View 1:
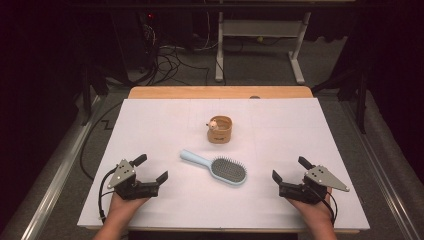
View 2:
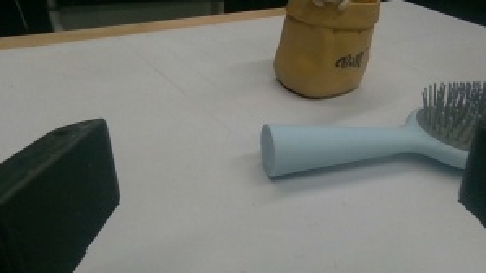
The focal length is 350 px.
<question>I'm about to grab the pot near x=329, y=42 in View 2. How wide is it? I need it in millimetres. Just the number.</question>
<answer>74</answer>
